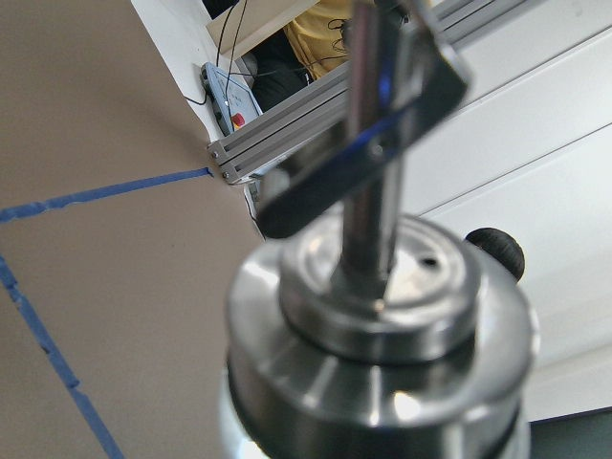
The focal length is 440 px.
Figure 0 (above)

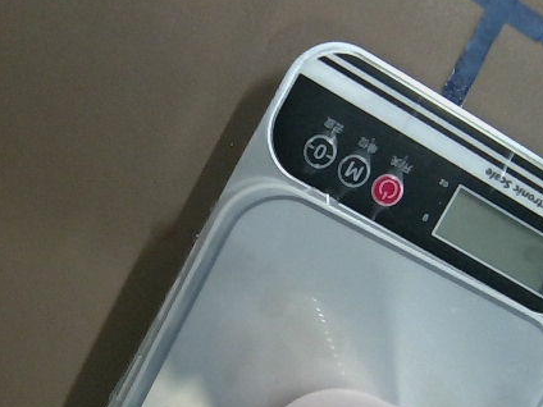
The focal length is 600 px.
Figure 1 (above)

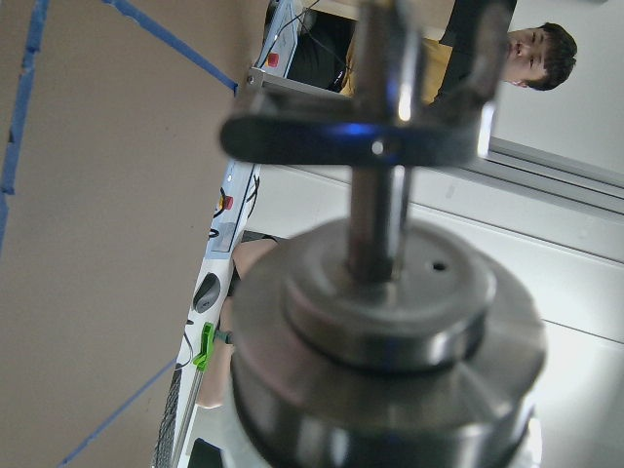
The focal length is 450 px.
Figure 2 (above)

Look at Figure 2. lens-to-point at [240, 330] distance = 4.9 in
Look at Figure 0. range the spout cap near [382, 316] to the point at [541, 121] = 98.2 in
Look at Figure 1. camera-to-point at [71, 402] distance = 8.9 in
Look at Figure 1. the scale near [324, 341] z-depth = 8.3 in
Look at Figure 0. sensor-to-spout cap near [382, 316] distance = 4.6 in
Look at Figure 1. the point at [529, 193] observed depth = 9.3 in
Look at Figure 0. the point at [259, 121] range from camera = 24.0 in
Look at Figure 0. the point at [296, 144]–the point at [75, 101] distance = 10.8 in
